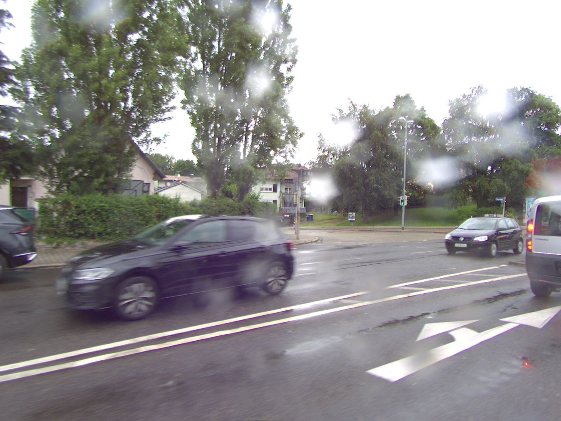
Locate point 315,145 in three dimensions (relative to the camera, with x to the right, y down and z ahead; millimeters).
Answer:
(5013, -8970, 50136)

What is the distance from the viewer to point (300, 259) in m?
6.87

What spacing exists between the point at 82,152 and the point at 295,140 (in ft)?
43.8

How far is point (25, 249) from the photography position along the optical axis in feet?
23.2

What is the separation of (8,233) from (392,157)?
1847 inches

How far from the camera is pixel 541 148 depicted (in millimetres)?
47930

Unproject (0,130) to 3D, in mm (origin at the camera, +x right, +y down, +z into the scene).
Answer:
(-10617, -2909, 12588)

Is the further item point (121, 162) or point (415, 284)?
point (121, 162)

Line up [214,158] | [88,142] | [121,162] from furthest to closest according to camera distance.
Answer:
[214,158]
[121,162]
[88,142]

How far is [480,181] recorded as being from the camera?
140ft

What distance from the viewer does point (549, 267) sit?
6.16 meters

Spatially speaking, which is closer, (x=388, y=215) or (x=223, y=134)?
(x=223, y=134)

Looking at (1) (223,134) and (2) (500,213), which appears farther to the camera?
(2) (500,213)

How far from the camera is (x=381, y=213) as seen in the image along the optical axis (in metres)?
55.4

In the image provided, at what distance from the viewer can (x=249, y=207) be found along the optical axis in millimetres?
18222

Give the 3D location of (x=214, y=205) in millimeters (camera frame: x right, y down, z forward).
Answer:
(-2989, -222, 15353)

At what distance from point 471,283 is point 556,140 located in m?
55.2

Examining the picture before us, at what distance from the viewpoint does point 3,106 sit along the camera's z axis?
11612 mm

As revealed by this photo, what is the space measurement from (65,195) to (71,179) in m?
0.54

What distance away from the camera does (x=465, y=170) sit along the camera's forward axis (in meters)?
48.8

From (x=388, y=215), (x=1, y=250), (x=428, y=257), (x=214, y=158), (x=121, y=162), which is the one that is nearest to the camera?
(x=1, y=250)

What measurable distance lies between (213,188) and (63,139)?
8320 mm

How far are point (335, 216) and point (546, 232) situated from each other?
5043 centimetres
